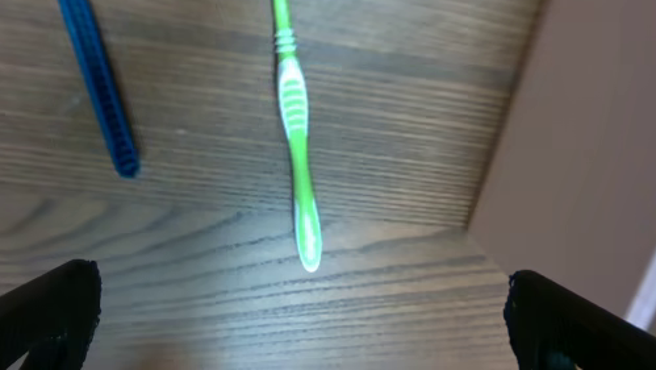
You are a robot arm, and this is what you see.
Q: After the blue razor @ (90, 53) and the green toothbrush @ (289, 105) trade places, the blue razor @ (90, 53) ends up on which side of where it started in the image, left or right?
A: Right
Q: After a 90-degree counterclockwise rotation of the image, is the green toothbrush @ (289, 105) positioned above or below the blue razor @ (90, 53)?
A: Above
